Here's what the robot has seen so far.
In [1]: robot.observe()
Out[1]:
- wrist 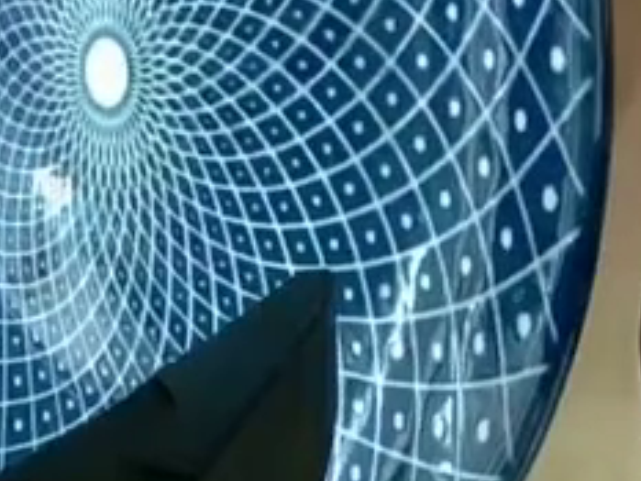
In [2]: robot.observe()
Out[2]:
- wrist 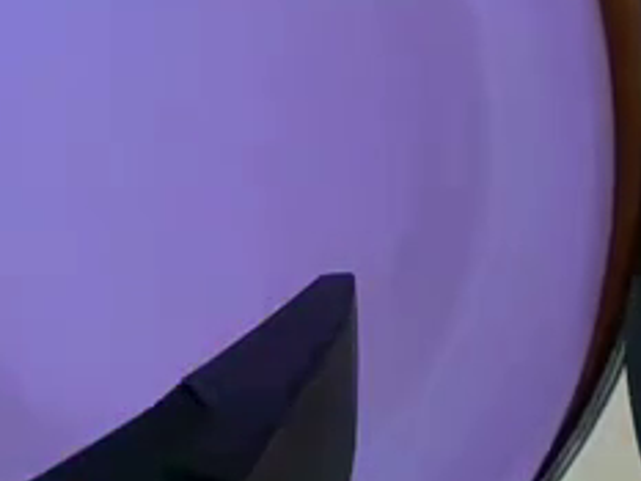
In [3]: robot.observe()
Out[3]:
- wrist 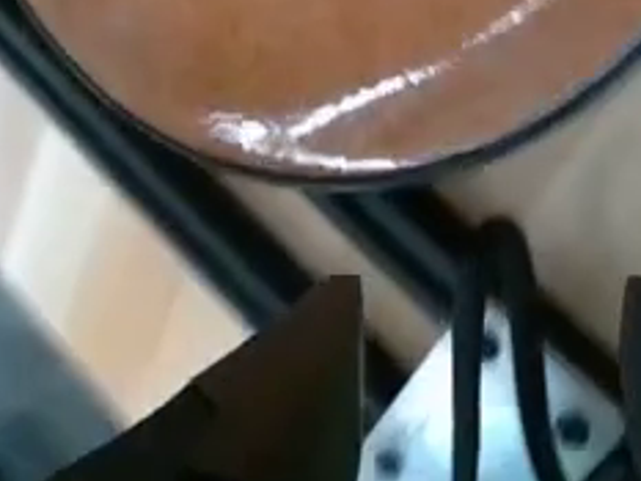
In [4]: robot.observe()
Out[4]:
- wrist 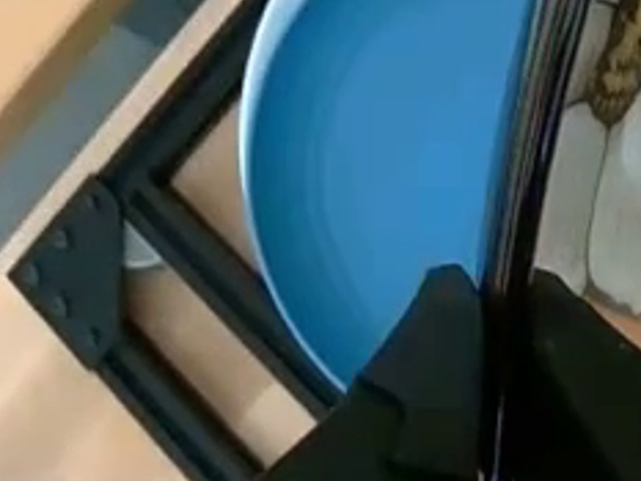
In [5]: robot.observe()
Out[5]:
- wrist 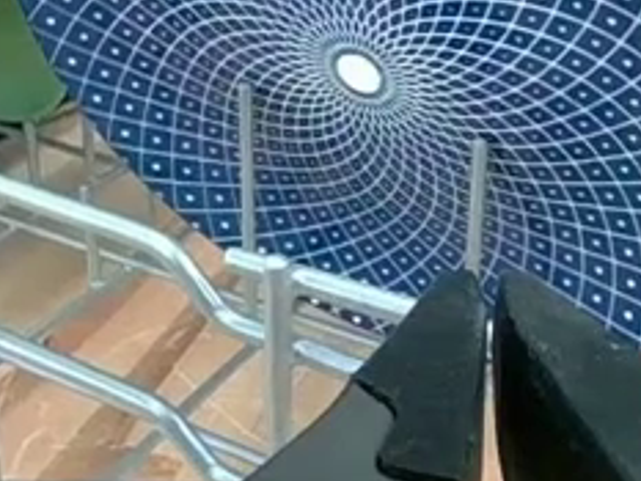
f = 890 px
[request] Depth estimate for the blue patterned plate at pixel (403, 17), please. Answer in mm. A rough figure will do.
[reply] The depth is 209 millimeters.
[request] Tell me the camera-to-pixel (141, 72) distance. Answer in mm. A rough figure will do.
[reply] Somewhere near 285 millimeters.
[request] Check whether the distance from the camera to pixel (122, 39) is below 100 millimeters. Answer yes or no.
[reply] no
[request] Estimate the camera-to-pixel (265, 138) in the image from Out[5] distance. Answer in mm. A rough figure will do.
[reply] Maybe 279 millimeters.
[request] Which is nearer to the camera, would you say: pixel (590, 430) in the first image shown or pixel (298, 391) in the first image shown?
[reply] Pixel (298, 391) in the first image shown is closer.
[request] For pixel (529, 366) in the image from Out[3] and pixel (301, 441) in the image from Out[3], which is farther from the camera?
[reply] That's pixel (529, 366) in the image from Out[3].
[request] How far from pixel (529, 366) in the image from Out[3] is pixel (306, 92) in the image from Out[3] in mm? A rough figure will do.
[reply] Best guess: 91 millimeters.
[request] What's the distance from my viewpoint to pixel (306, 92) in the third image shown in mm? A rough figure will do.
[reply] 190 millimeters.
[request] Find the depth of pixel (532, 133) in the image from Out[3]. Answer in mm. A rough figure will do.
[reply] That's 164 millimeters.
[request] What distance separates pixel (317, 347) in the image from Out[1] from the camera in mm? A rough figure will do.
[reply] 92 millimeters from the camera.
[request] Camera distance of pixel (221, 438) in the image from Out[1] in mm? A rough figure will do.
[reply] Approximately 67 millimeters.
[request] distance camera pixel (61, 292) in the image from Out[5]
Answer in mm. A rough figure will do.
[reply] 408 millimeters, roughly.
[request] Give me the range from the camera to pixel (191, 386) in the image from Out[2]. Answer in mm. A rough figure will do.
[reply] That's 76 millimeters.
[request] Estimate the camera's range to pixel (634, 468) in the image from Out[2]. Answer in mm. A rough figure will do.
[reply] Close to 198 millimeters.
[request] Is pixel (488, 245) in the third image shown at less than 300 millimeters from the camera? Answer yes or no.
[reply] yes
